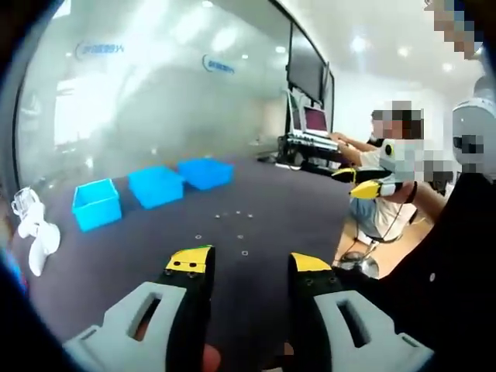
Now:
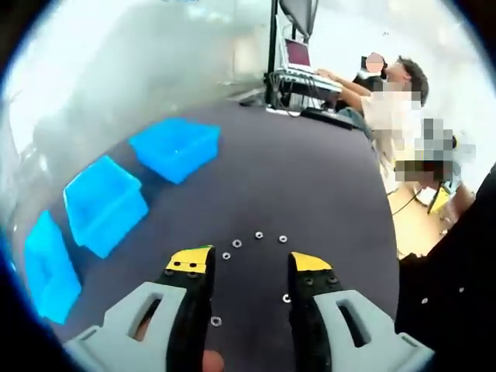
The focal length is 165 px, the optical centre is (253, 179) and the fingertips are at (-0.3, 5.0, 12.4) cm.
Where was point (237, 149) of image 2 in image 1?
[247, 183]
